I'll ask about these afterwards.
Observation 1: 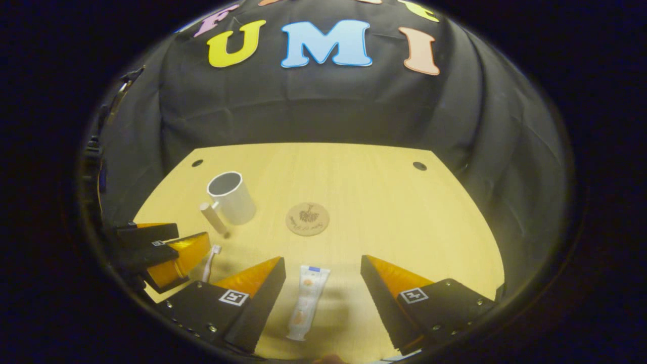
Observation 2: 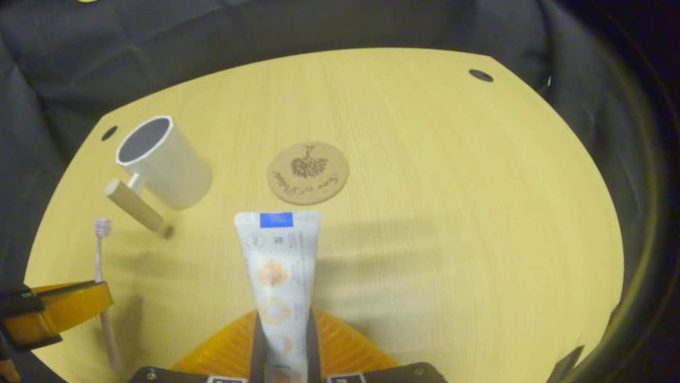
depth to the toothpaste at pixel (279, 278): 11.2 centimetres
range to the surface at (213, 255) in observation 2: 21.5 centimetres
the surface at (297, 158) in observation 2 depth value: 29.5 centimetres
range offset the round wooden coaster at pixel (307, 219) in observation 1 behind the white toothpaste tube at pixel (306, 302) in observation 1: 15.6 centimetres
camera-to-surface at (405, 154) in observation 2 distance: 28.9 centimetres
